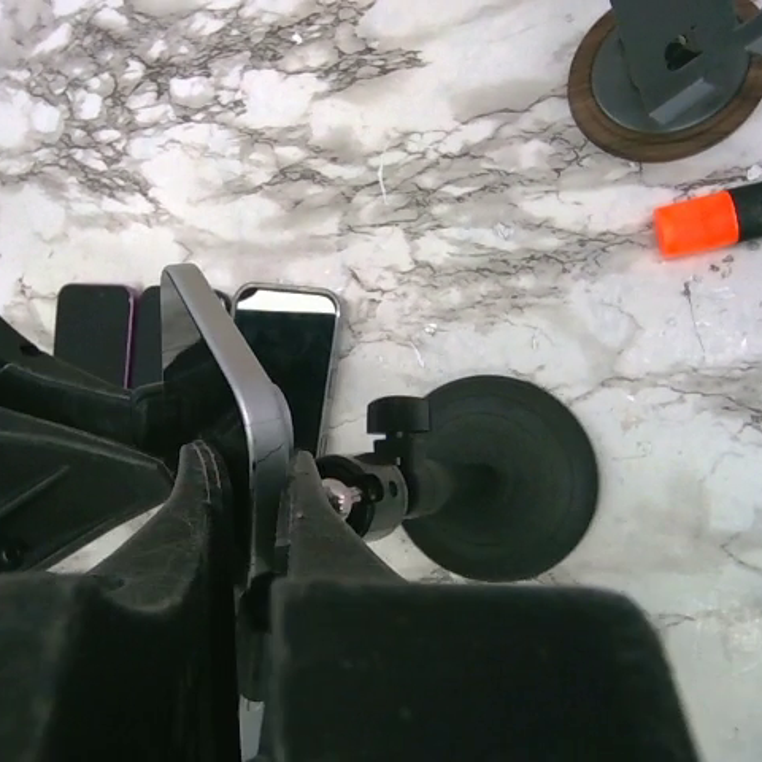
Q1. Gripper's trailing side when heading for the brown disc, camera view: right or left?
A1. left

Q2. Would a gripper moving from the brown disc to the phone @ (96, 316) need to go rightward in the frame?
A2. no

Q3. Suppose the image is rotated 180 degrees. Which of the brown disc or the phone would end up nearer the top edge?
A3. the phone

Q4. Coming at the phone from the side opposite the gripper: is that from the left or right in the image?
A4. left

Q5. Turn the image a quarter turn counterclockwise. Which of the phone or the brown disc would then be further left?
A5. the brown disc

